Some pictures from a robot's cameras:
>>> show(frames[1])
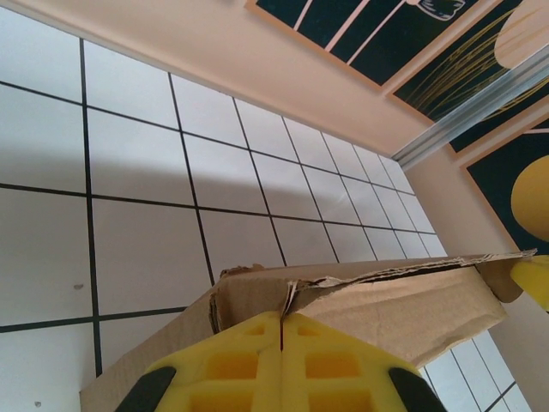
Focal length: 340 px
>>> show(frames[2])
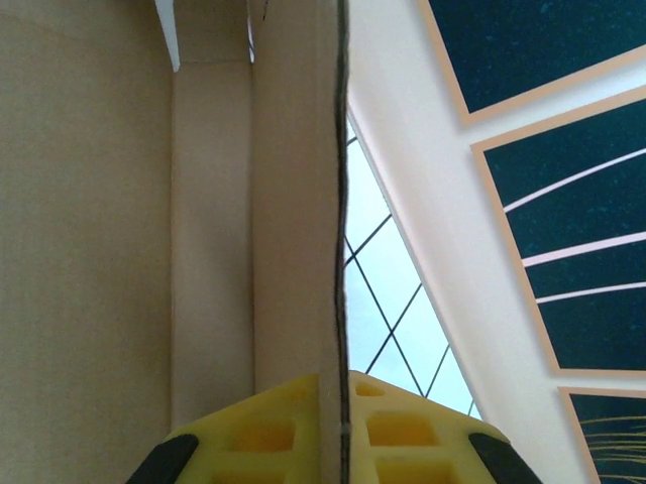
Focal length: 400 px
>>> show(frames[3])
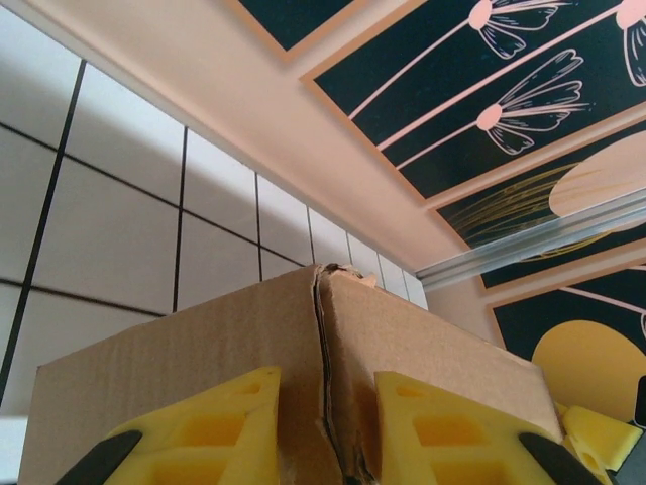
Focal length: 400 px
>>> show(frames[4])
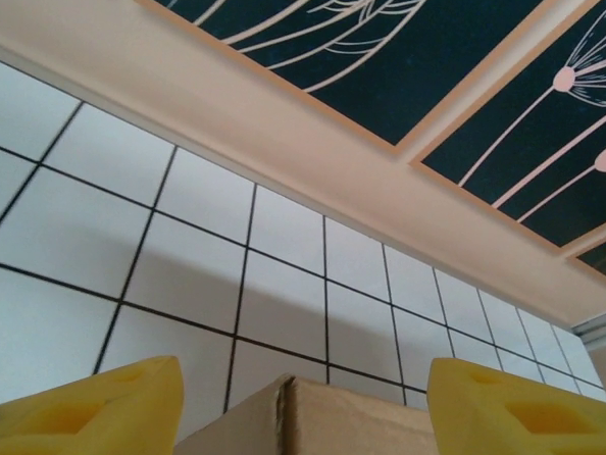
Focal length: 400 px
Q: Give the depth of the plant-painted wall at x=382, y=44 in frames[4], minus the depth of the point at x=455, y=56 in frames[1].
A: -21.6 cm
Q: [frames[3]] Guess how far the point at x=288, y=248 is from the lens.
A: 46.7 cm
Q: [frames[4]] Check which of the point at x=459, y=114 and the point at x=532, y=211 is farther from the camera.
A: the point at x=532, y=211
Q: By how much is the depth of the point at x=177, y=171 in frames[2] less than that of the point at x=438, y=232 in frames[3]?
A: 51.5 cm
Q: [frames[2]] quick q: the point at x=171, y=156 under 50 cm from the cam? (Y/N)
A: Y
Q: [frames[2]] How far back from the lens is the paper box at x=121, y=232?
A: 20.3 cm
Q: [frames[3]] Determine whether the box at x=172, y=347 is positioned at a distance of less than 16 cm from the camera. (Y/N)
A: Y
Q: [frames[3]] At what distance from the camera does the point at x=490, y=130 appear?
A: 52.0 cm
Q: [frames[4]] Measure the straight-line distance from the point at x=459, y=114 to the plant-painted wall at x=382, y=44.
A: 12.7 cm
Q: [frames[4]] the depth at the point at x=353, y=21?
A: 38.6 cm
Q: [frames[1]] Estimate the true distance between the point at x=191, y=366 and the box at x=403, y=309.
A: 13.7 cm
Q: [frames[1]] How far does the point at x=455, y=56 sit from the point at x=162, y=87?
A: 53.2 cm
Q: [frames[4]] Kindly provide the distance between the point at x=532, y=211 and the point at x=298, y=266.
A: 36.1 cm
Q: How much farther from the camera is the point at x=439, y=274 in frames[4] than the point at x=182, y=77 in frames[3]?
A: 21.3 cm
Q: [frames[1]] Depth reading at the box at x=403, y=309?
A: 17.2 cm
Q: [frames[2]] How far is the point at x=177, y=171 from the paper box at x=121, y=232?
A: 5.0 cm
